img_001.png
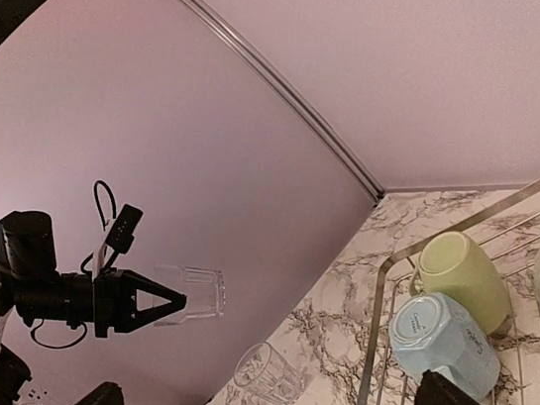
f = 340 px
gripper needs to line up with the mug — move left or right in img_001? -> right
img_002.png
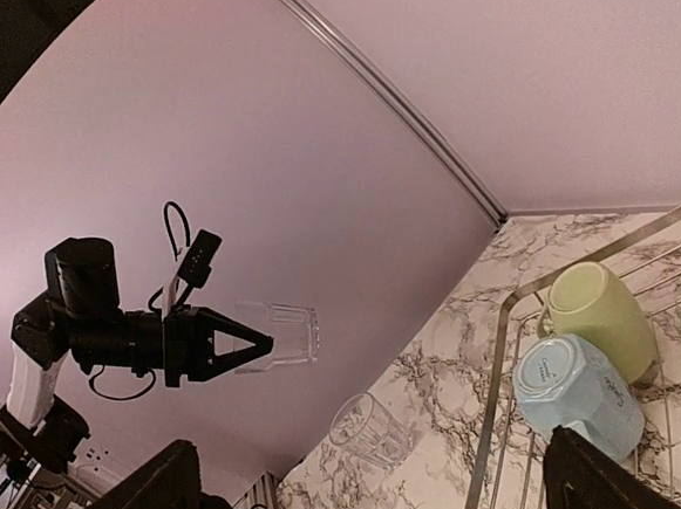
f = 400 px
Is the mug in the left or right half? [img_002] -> right
